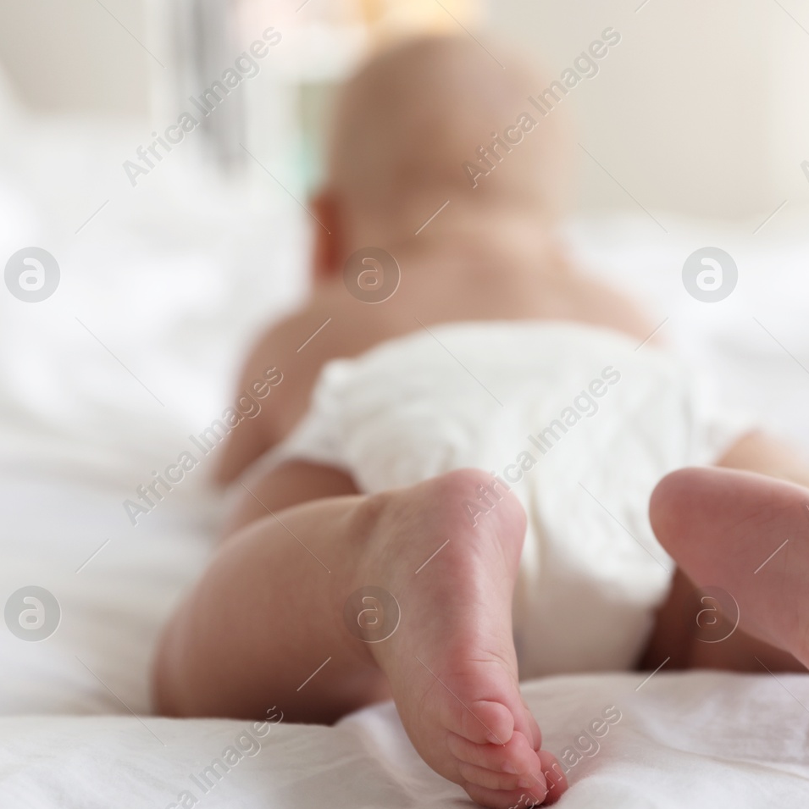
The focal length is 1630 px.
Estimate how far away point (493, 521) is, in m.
0.504
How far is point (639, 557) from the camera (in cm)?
58.6
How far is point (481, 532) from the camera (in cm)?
49.8
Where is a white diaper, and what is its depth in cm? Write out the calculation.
Location: (541, 451)
Endpoints: (330, 362), (672, 562)
Apparent size = √((672 − 330)² + (562 − 362)²) = 396 px
True size ≈ 15.0 cm
Distance from the camera = focal length × true size ÷ apparent size = 1630 × 15.0 ÷ 396 = 61.7 cm
